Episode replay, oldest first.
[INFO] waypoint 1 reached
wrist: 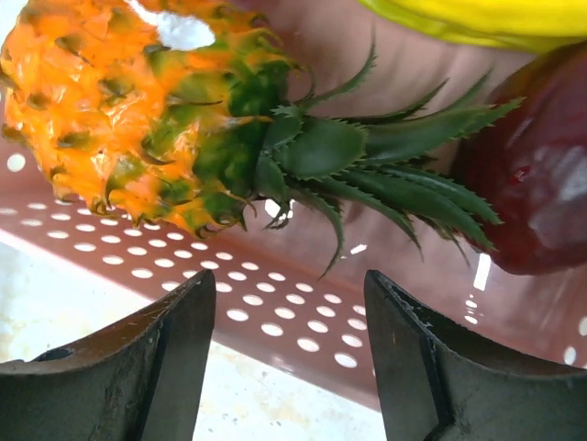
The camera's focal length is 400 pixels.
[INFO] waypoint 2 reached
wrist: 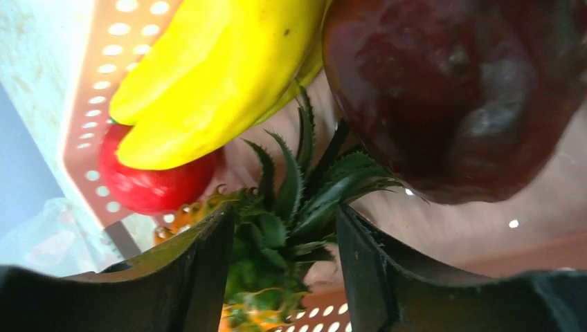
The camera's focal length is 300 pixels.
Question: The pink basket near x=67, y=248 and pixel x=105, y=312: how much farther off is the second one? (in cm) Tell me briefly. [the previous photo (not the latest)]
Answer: About 9.6 cm.

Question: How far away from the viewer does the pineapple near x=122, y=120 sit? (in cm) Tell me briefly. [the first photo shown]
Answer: 12.3 cm.

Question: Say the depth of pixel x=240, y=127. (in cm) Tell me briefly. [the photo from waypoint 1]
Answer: Roughly 13.3 cm.

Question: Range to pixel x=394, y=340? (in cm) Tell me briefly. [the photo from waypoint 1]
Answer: About 10.5 cm from the camera.

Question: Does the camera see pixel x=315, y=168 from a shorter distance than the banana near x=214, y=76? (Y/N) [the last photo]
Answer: N

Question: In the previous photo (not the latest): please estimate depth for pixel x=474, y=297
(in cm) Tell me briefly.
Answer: Close to 19.6 cm.

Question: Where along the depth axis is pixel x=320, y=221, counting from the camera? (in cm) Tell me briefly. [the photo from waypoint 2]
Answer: 15.7 cm, roughly.

